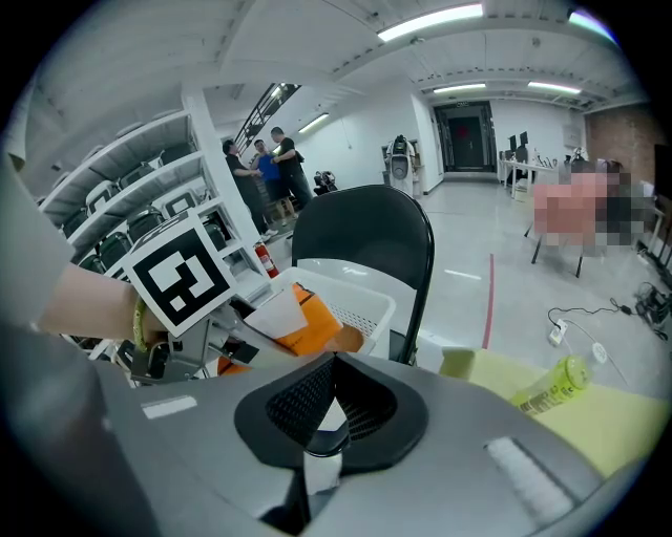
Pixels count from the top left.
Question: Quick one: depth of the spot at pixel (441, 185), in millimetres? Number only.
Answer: 3838

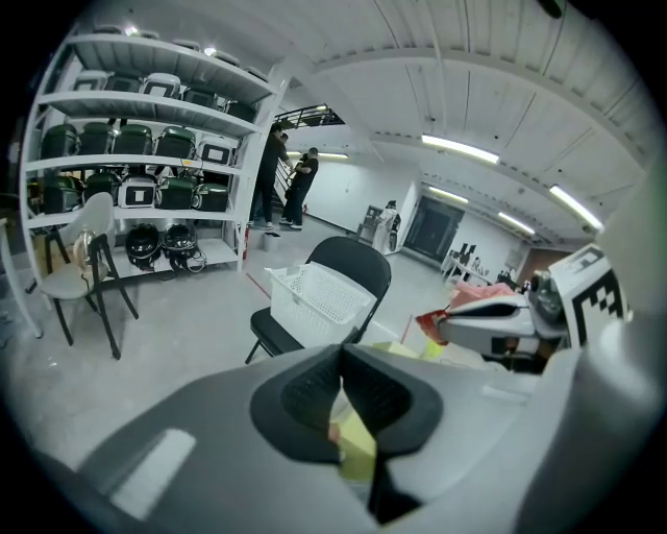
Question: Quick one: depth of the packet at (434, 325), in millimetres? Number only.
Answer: 165

